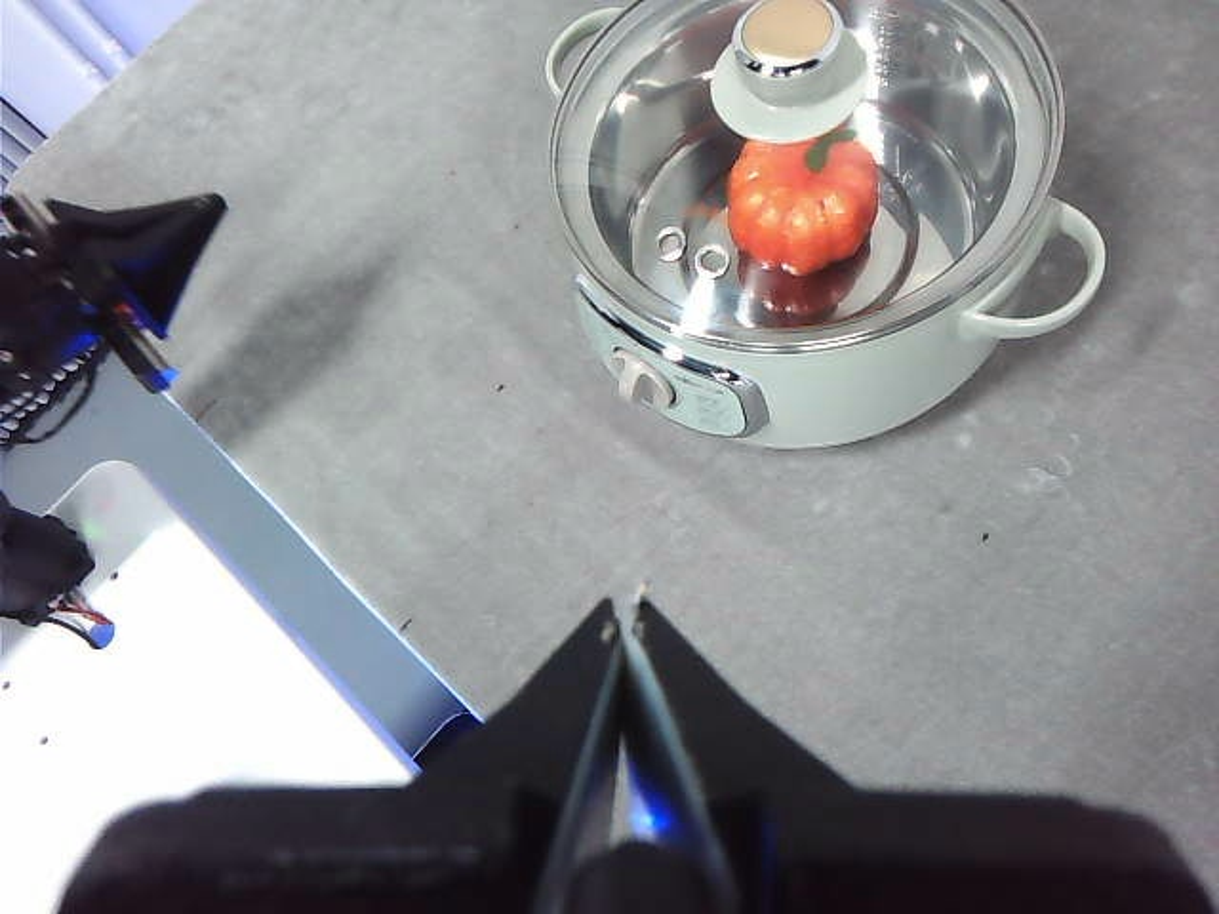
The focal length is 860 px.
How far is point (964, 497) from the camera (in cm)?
47.0
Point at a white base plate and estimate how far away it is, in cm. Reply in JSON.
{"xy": [174, 667], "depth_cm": 51.7}
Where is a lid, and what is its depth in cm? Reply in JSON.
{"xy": [629, 172], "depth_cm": 48.8}
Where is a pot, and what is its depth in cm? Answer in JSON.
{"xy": [819, 381], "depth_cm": 39.4}
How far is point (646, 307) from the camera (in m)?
0.395
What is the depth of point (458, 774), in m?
0.080
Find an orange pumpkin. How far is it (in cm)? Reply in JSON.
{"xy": [804, 208], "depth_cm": 43.0}
